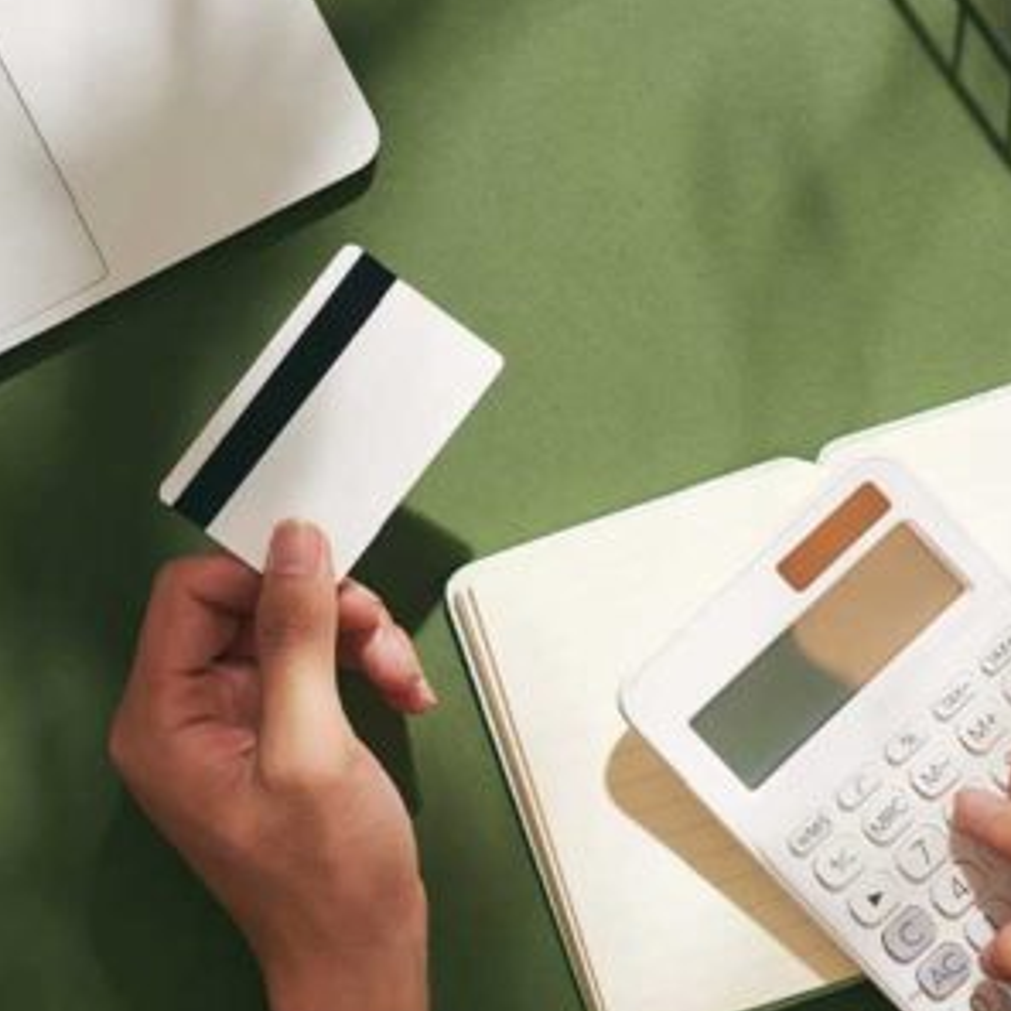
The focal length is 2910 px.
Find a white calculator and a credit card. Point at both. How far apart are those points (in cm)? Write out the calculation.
White calculator: at (872, 736), depth ≈ 78.9 cm
Credit card: at (333, 414), depth ≈ 77.8 cm
Difference in the image plane ≈ 16.9 cm
Depth difference = 78.9 - 77.8 = 1.1 cm
Straight-line distance = √(difference in the image plane² + depth difference²) = √(16.9² + 1.1²) = 16.9 cm
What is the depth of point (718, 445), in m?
0.812
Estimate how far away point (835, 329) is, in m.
0.812
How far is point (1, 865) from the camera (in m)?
0.803
